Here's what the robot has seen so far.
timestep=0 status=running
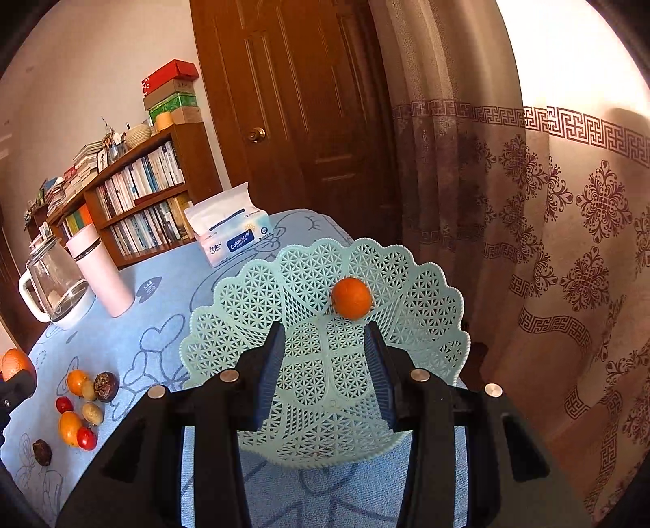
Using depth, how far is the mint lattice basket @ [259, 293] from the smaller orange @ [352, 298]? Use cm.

8.9 cm

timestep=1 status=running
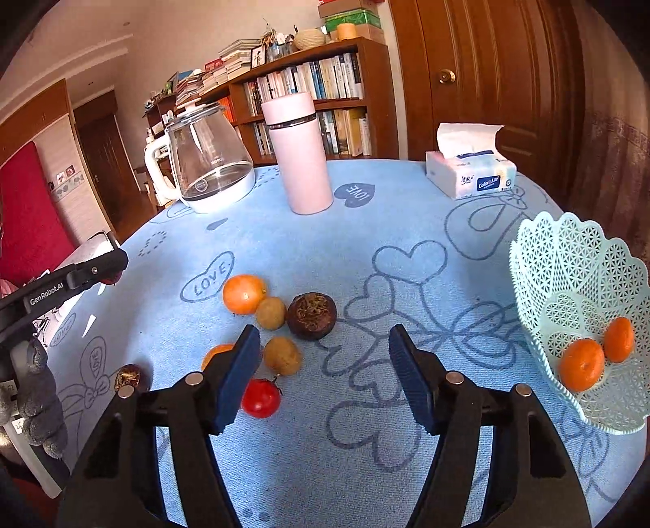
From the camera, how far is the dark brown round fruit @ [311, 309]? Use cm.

18.9 cm

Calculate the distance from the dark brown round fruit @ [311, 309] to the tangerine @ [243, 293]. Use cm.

6.3 cm

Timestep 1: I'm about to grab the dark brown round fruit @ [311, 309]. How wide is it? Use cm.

3.9 cm

